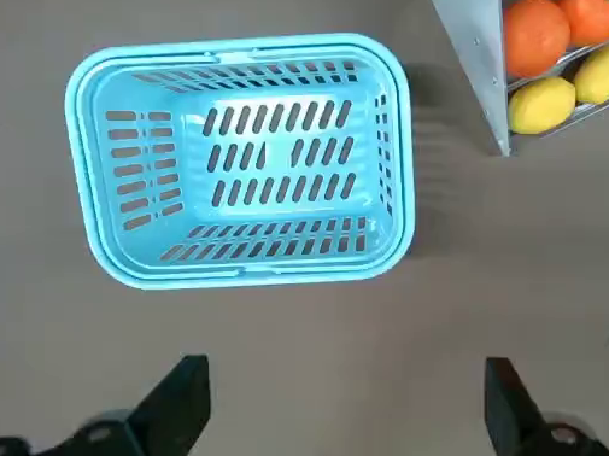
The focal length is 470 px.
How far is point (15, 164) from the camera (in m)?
0.619
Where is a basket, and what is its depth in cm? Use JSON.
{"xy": [241, 275], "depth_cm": 46.5}
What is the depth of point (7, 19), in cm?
58.6
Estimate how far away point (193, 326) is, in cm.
66.1
